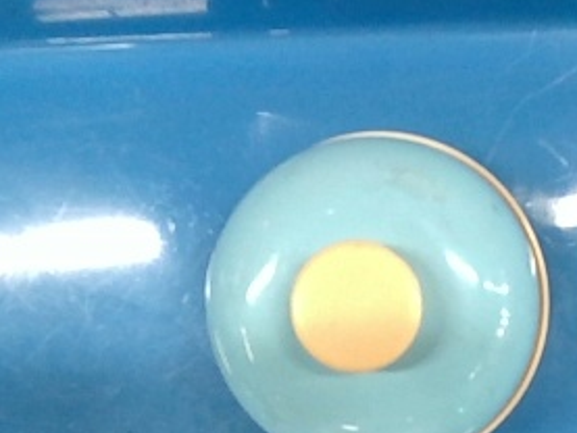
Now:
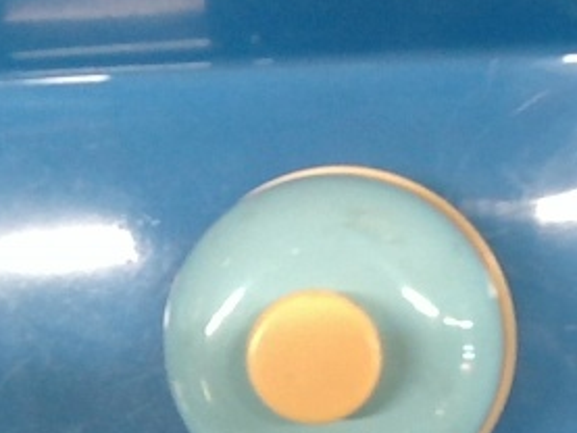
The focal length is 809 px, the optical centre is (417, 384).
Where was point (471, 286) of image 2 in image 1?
[509, 251]
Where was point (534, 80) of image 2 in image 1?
[570, 52]
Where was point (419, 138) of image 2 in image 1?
[457, 108]
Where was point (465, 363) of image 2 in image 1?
[500, 328]
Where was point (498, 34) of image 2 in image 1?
[538, 6]
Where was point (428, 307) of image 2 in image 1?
[467, 269]
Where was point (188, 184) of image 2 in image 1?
[230, 150]
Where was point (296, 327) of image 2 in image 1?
[338, 280]
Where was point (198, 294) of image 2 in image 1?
[241, 250]
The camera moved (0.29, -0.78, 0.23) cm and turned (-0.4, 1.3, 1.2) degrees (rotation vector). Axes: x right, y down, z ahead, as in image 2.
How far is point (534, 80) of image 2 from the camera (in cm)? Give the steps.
Match in image 1: (570, 52)
Lens distortion: small
Without the rotation = (570, 52) rotated by (0.4, -1.3, -1.2) degrees = (544, 44)
Shift in y = 44 - 80 = -36 px
Pixels from centre = 44 - 384 = -340 px
Depth = (focal length * move down - pixels from centre * move ahead) / shift = (809 * (-0.78) - (-340) * 0.23) / (-36) = (-631.02 - (-78.2)) / (-36) = -552.82 / (-36) = 15.4 cm
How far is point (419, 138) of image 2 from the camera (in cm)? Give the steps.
Match in image 1: (457, 108)
Lens distortion: small
Without the rotation = (457, 108) rotated by (0.4, -1.3, -1.2) degrees = (433, 101)
Shift in y = 101 - 138 = -37 px
Pixels from centre = 101 - 384 = -283 px
Depth = (focal length * move down - pixels from centre * move ahead) / shift = (809 * (-0.78) - (-283) * 0.23) / (-37) = (-631.02 - (-65.09)) / (-37) = -565.93 / (-37) = 15.3 cm
